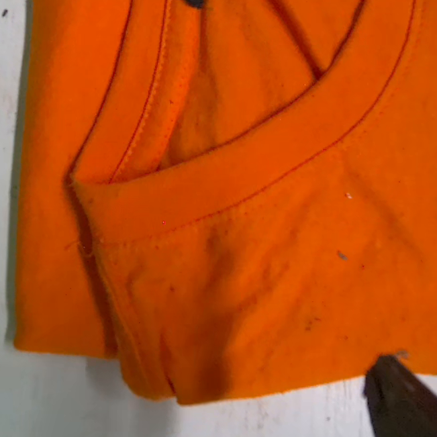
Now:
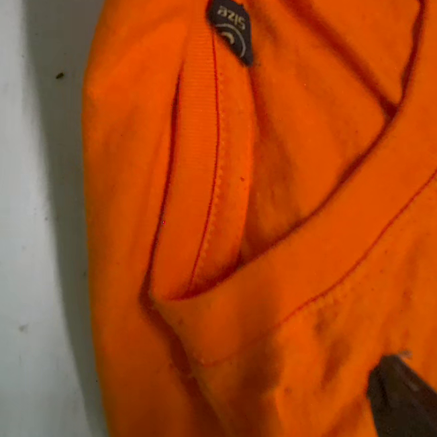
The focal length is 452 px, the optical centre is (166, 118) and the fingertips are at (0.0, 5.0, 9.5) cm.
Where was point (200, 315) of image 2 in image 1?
[108, 200]
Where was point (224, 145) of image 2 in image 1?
[161, 70]
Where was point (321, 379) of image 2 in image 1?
[204, 286]
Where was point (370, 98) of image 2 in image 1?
[301, 59]
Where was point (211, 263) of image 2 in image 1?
[131, 167]
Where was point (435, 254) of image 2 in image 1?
[328, 206]
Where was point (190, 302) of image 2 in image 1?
[102, 187]
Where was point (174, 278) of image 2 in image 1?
[96, 171]
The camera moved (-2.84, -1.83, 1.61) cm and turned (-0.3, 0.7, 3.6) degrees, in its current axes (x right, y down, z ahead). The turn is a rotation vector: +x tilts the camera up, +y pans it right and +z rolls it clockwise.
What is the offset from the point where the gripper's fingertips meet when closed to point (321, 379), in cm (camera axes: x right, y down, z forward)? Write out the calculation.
Same point in image 1: (204, 286)
Lens distortion: small
With the camera's turn undone = (204, 286) rotated by (0.3, -0.7, -3.6) degrees = (209, 281)
Parallax in x = 209 − 321 = -112 px
Pixels from centre = 209 − 166 = 43 px
Depth = (focal length × move right − pixels from centre × move ahead) ÷ parallax = (452 × (-2.84) − 43 × 1.61) ÷ (-112) = (-1283.68 − 69.23) ÷ (-112) = -1352.91 ÷ (-112) = 12.1 cm
Right of the camera ≈ 4.2 cm
Down from the camera ≈ 6.6 cm
From the fingertips = (right, down, depth) − fingertips = (4.2, 6.6, 12.1) − (0.0, 5.0, 9.5) = (4.2, 1.6, 2.6) cm
If I closed now, would that point be between the fingertips? no
